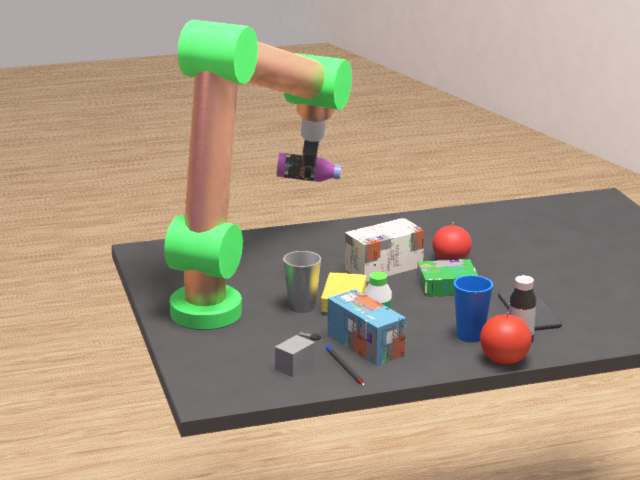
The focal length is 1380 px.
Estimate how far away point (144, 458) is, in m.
3.51
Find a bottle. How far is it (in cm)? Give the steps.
Location: (524, 302)
Edge pixels: (509, 308), (535, 309)
Size in the image = √((535 − 509)² + (309 − 308)²) = 26 px
Physical size ≈ 4.3 cm
Distance from the camera = focal length × physical size ÷ size in the image = 1380 × 4.3 ÷ 26 = 228.2 cm
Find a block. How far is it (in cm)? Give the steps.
Location: (294, 356)
Edge pixels: (295, 336), (295, 376)
Size in the image = 376 − 336 = 40 px
Physical size ≈ 6.8 cm
Distance from the camera = focal length × physical size ÷ size in the image = 1380 × 6.8 ÷ 40 = 234.6 cm
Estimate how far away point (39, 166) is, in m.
5.39
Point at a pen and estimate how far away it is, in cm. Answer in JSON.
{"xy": [345, 365], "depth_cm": 225.6}
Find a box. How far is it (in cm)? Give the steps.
Location: (366, 327)
Edge pixels: (328, 305), (404, 349)
Size in the image = √((404 − 328)² + (349 − 305)²) = 88 px
Physical size ≈ 15.0 cm
Distance from the camera = focal length × physical size ÷ size in the image = 1380 × 15.0 ÷ 88 = 235.2 cm
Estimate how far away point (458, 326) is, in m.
2.35
